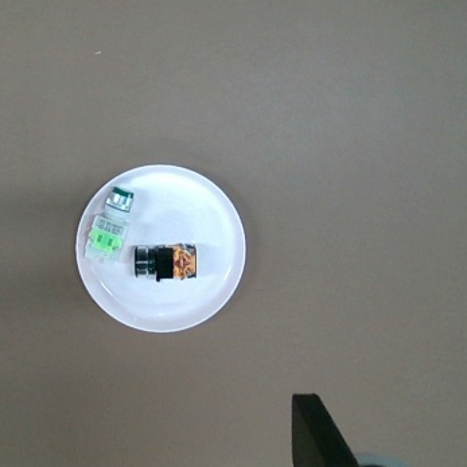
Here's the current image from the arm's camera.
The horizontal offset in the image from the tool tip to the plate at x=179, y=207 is 2.2 cm right.
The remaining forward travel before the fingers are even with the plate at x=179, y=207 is 41.5 cm.
